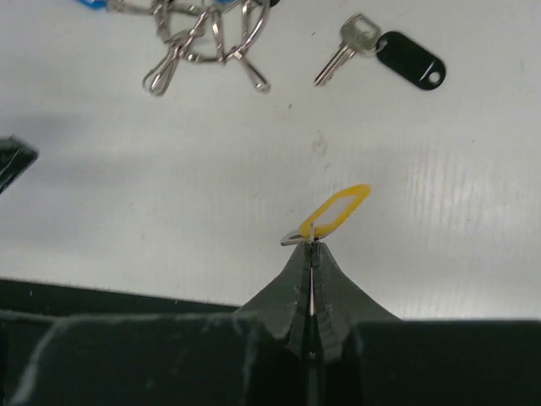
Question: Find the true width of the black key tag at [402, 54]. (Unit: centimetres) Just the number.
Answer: 2.2

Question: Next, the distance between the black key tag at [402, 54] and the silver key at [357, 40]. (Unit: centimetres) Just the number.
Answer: 3.0

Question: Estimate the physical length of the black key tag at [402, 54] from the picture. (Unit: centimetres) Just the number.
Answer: 4.8

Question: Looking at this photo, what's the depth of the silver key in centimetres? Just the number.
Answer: 23.4

